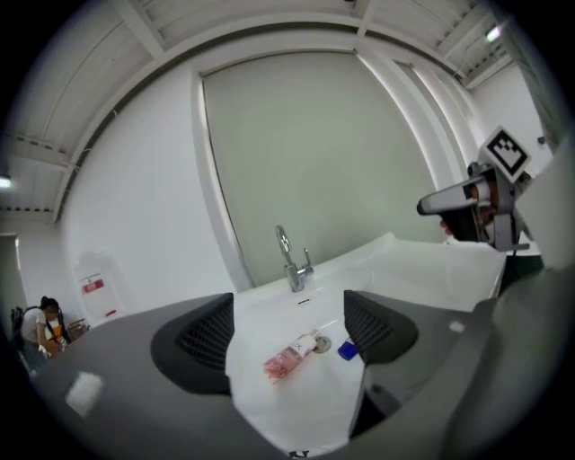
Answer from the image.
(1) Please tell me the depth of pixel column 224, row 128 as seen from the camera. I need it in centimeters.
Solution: Roughly 69.3 cm
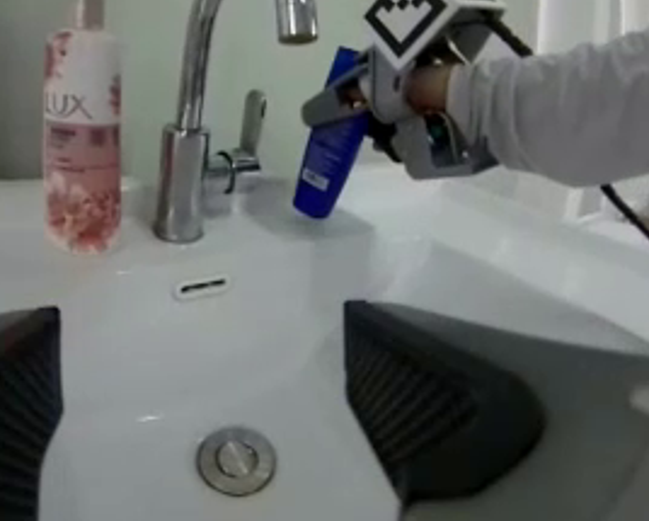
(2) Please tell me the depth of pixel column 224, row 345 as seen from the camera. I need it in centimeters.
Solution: Roughly 34.5 cm
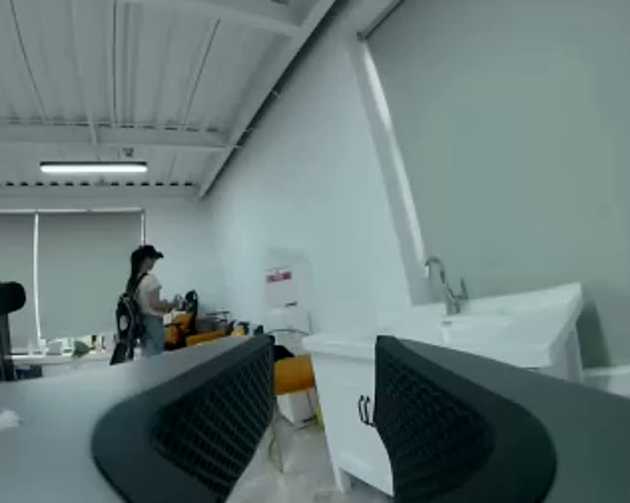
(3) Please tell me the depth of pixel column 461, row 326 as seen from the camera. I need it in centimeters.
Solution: Roughly 110.8 cm
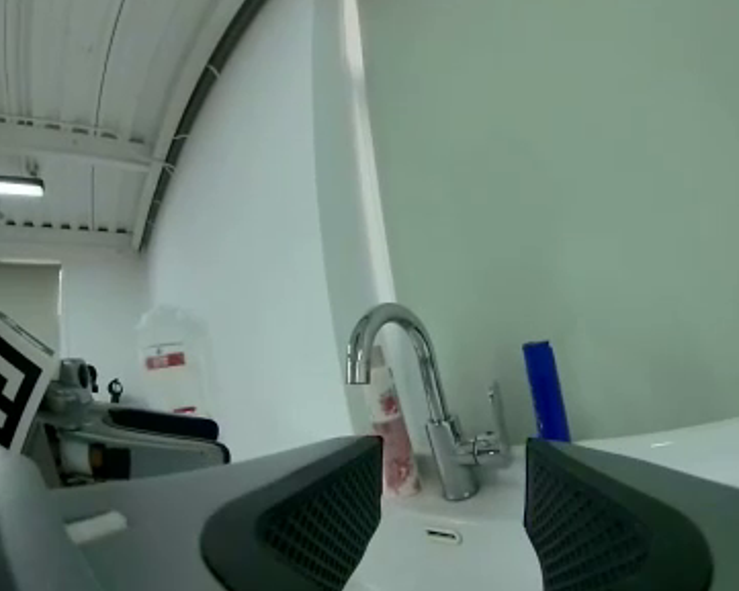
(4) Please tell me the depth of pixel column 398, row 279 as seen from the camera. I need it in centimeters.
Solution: Roughly 71.4 cm
